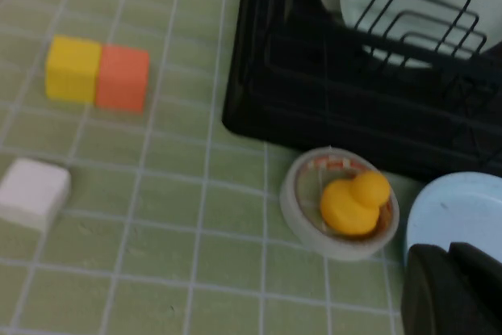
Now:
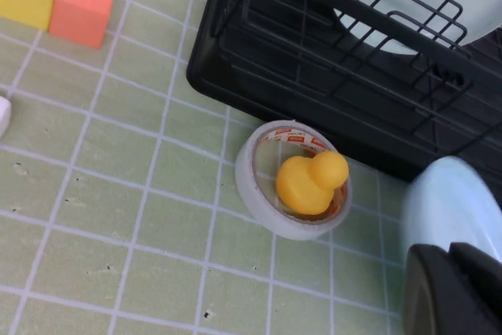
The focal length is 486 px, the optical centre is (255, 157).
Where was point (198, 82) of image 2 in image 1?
[234, 125]
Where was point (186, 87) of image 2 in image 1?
[223, 132]
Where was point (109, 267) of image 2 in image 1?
[173, 308]
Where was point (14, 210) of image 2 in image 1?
[83, 266]
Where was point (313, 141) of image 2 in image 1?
[352, 164]
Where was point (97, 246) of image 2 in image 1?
[160, 289]
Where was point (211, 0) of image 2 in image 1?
[236, 51]
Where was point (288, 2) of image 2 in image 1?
[308, 39]
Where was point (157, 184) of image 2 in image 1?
[208, 225]
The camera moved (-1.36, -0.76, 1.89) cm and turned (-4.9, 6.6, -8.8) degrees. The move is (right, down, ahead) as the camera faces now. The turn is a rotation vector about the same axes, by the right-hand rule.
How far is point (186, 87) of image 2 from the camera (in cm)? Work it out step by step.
In image 1: (223, 132)
Lens distortion: small
Corrected for the turn = (223, 132) rotated by (4.9, -6.6, 8.8) degrees = (173, 80)
Disparity in x = 173 - 186 = -13 px
Pixels from centre = 173 - 255 = -82 px
Depth = (focal length * move right - pixels from centre * move ahead) / disparity = (486 * (-1.36) - (-82) * 1.89) / (-13) = (-660.96 - (-154.98)) / (-13) = -505.98 / (-13) = 38.9 cm
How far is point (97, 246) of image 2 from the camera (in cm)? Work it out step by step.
In image 1: (160, 289)
Lens distortion: small
Corrected for the turn = (160, 289) rotated by (4.9, -6.6, 8.8) degrees = (86, 228)
Disparity in y = 228 - 246 = -18 px
Pixels from centre = 228 - 157 = 71 px
Depth = (focal length * move down - pixels from centre * move ahead) / disparity = (486 * (-0.76) - 71 * 1.89) / (-18) = (-369.36 - 134.19) / (-18) = -503.55 / (-18) = 28.0 cm
